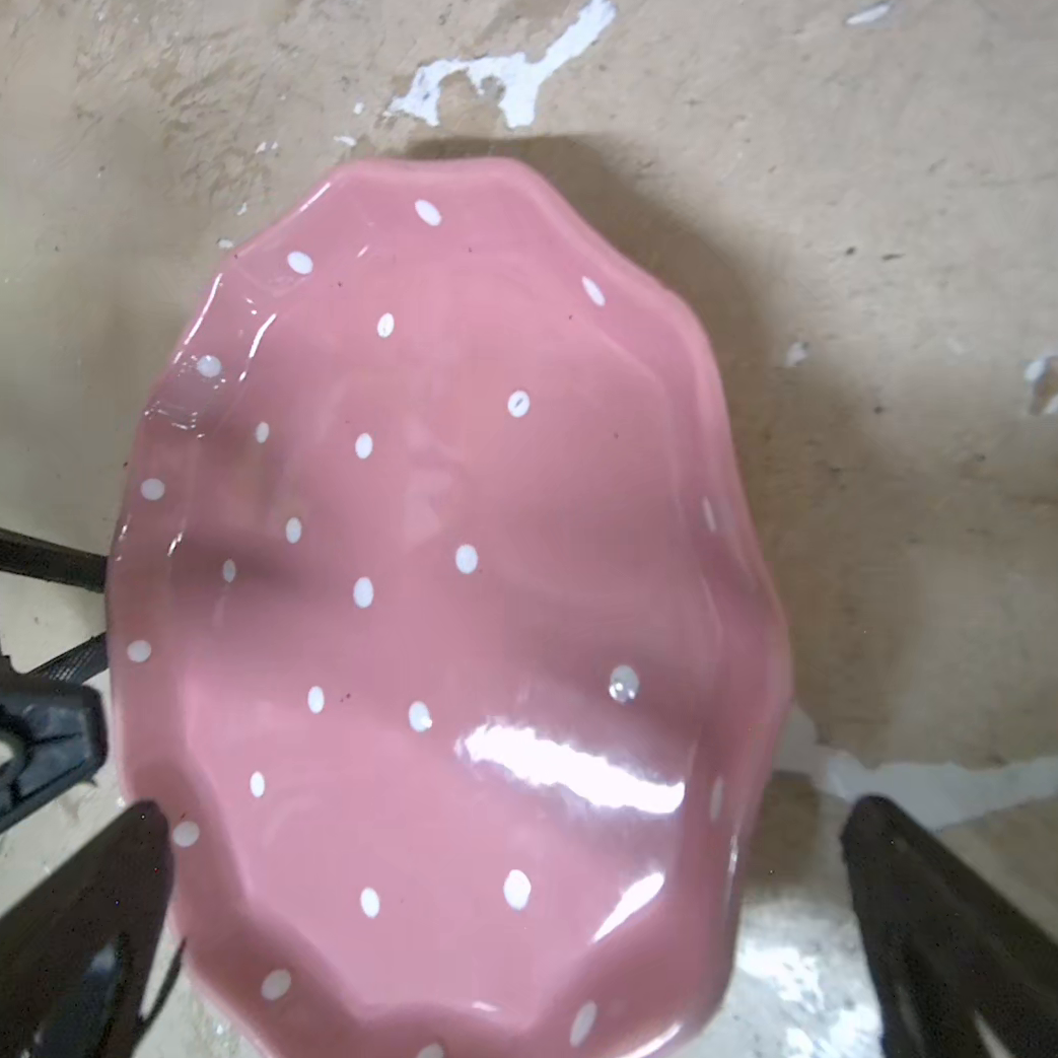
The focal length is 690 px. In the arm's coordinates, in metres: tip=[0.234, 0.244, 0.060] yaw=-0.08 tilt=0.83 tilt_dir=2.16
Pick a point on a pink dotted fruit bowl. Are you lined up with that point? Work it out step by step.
Pink dotted fruit bowl: pixel (446, 626)
Where the gripper would land, going straight down: (623, 777)
Error right in the image ≈ -0.042 m
Error up in the image ≈ 0.024 m
Image right, in the arm's axes = (cos(yaw), sin(yaw)) = (cos(-0.08), sin(-0.08)) = (0.997, -0.080)
Image up, in the arm's axes = (-sin(yaw), cos(yaw)) = (0.080, 0.997)
Move = error right × image right + error up × image up = -0.042 × (0.997, -0.080) + 0.024 × (0.080, 0.997) = (-0.040, 0.027) m
New position = tip + move = (0.234, 0.244) + (-0.040, 0.027) = (0.194, 0.271) m
Distance to move = √((-0.040)² + 0.027²) = 0.048 m
Lined up (within 0.02 m)? 0.048 ≥ 0.02, so no
